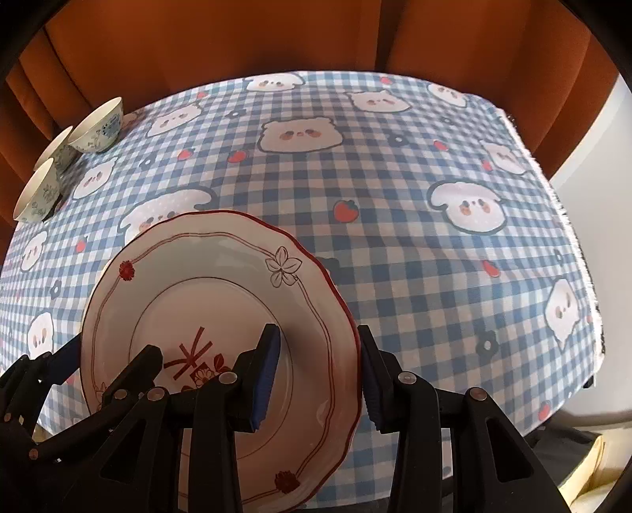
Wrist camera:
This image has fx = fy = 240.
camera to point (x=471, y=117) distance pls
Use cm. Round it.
roughly 32 centimetres
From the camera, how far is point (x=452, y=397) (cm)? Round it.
roughly 7 centimetres
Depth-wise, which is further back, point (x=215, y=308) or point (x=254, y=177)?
point (x=254, y=177)
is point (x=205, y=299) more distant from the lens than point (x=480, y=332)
nope
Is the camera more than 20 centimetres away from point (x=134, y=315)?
nope
